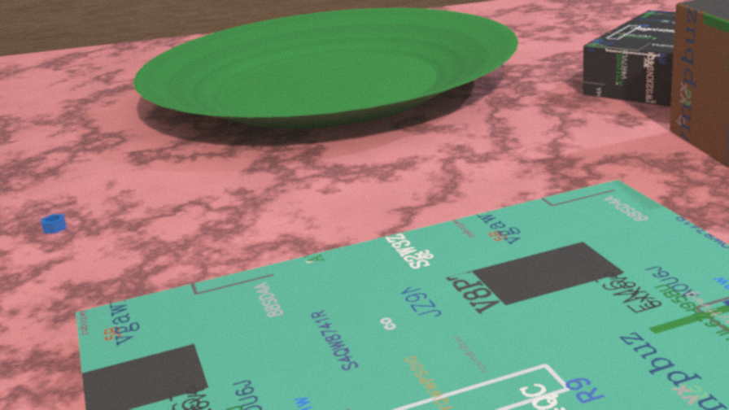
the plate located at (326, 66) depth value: 578mm
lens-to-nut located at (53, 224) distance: 388mm
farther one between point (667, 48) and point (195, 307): point (667, 48)
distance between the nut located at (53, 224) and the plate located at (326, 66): 240mm
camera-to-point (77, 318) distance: 301mm
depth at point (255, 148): 464mm
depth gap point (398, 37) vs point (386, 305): 312mm
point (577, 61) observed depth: 549mm
